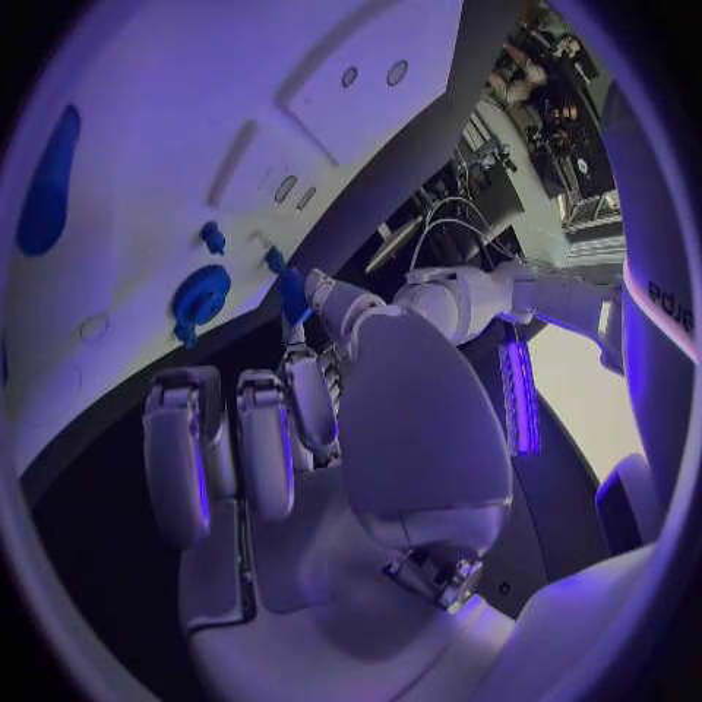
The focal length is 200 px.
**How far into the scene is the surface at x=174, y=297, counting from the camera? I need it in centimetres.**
The surface at x=174, y=297 sits about 13.3 cm away.

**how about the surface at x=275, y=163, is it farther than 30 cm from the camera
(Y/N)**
N

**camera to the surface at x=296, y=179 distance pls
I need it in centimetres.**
Roughly 14.0 cm from the viewpoint.

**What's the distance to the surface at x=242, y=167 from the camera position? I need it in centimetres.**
Estimated at 9.1 cm.

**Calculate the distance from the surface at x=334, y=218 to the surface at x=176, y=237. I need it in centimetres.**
My estimate is 24.0 cm.

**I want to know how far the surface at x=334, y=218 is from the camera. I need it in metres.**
0.286 m from the camera.

